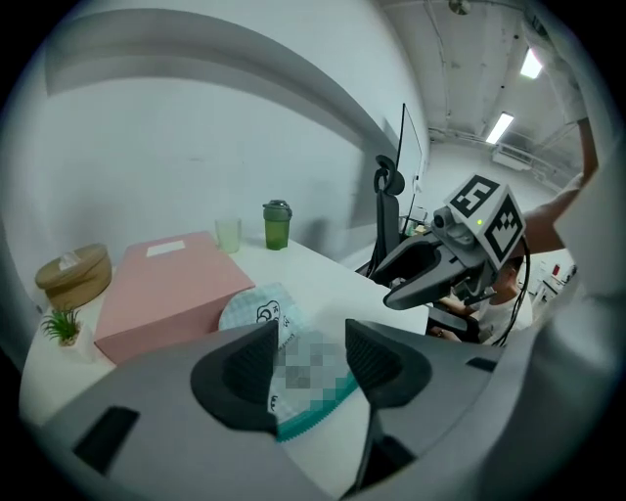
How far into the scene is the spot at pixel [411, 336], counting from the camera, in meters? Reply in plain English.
Its depth is about 0.065m.

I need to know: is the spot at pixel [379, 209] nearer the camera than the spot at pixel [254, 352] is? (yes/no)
no

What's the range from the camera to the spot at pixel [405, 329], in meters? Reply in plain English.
0.225m, roughly.

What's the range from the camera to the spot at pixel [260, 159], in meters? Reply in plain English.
The spot at pixel [260, 159] sits about 0.535m away.

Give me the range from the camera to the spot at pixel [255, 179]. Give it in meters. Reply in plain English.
I'd estimate 0.554m.

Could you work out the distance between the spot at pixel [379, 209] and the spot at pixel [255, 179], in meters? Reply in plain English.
Just about 0.504m.

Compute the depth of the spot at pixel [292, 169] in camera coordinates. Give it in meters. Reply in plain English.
Roughly 0.664m.

